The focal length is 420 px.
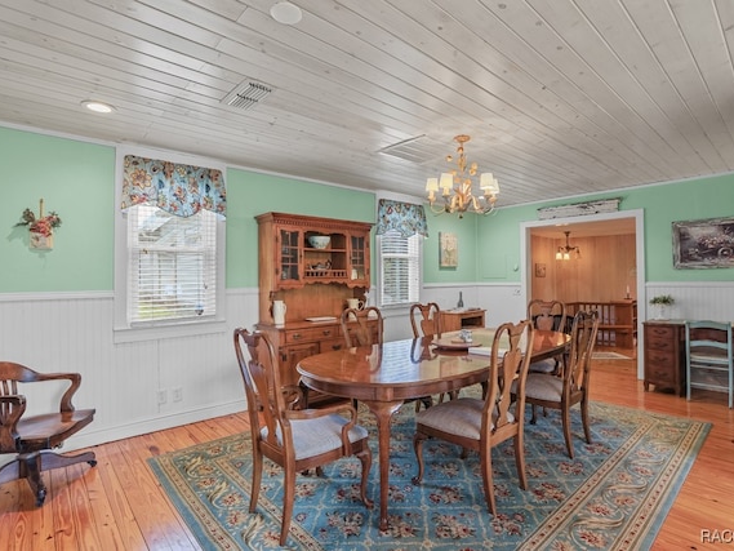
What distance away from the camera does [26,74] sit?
2335 millimetres

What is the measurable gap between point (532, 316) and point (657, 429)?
1735 millimetres

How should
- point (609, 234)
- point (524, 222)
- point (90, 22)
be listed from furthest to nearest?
point (609, 234)
point (524, 222)
point (90, 22)

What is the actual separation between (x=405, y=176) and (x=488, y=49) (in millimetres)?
2610

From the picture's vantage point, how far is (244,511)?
2345mm

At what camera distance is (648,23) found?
184 centimetres

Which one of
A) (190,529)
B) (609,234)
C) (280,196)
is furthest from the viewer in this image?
(609,234)

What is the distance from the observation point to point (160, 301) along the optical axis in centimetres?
374

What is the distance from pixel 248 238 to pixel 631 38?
345 centimetres

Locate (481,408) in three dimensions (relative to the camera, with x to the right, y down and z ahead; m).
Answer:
(0.72, 0.83, 2.58)

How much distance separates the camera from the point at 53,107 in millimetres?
2789

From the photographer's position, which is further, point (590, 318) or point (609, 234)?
point (609, 234)

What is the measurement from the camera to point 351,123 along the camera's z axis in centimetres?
303

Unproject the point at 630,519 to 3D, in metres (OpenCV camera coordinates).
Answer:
(1.40, 1.30, 2.16)

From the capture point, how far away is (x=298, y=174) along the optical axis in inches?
179

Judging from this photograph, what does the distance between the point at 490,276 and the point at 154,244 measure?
16.0 feet

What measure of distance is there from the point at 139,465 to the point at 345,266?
262 centimetres

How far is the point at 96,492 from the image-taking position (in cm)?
264

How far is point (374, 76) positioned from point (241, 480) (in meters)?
2.60

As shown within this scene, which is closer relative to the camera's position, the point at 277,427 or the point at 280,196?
the point at 277,427

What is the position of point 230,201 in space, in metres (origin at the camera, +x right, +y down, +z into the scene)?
(-1.33, -0.72, 4.12)

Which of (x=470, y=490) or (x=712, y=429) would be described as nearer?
(x=470, y=490)

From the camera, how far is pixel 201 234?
3959 millimetres
